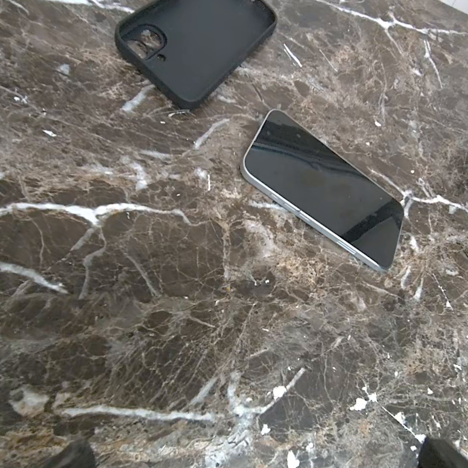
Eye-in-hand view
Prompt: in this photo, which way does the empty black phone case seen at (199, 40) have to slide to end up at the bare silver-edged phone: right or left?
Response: Right.

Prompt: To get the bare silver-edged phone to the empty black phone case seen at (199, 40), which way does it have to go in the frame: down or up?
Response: Up.

